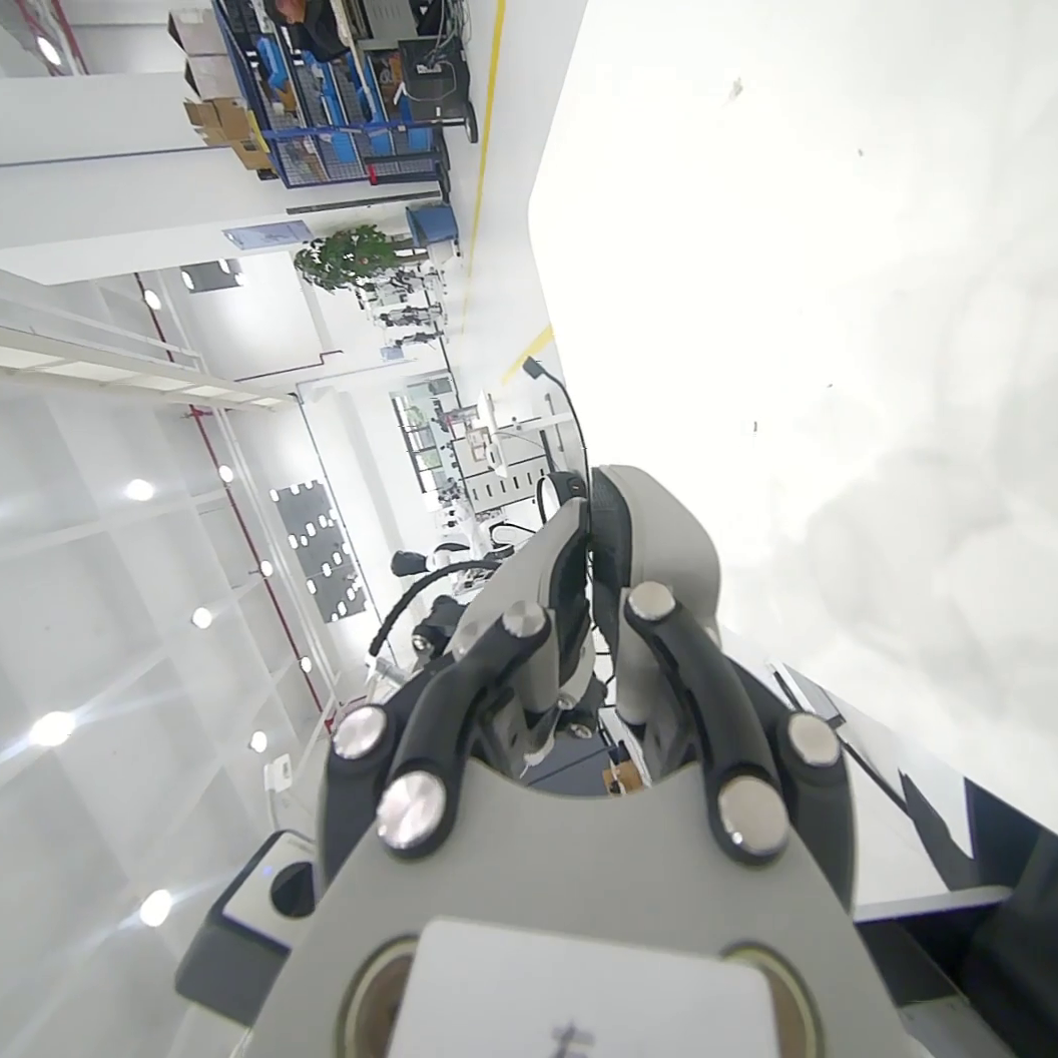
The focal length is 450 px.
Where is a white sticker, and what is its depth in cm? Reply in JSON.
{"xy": [488, 990], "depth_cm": 4.5}
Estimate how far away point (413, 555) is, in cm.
312.7
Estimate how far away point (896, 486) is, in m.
0.239
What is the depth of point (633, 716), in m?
0.092
